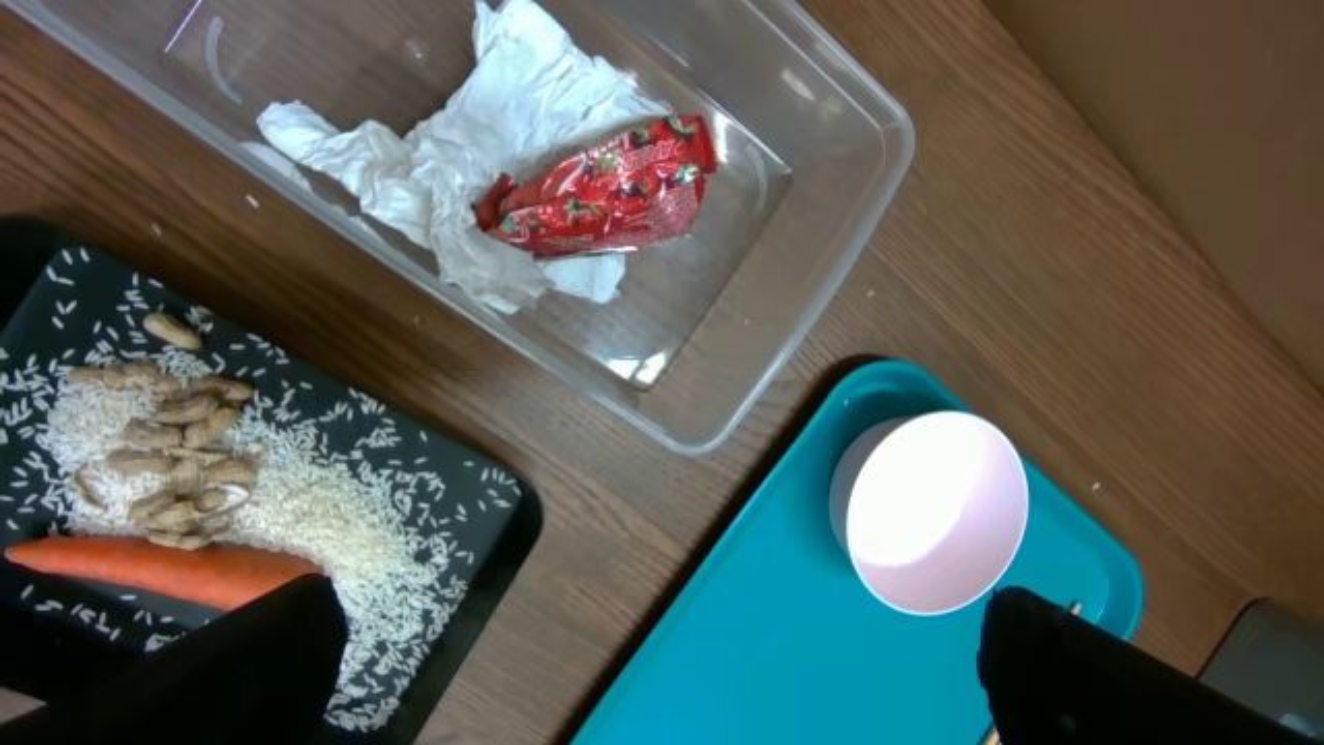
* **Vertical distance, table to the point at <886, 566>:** 2 cm
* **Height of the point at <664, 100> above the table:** 0 cm
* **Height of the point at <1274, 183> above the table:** 7 cm
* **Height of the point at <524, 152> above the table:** 2 cm
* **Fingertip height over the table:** 28 cm
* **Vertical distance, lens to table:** 37 cm
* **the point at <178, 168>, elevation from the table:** 0 cm
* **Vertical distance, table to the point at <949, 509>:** 2 cm
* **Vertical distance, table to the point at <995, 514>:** 4 cm
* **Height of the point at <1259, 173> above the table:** 7 cm
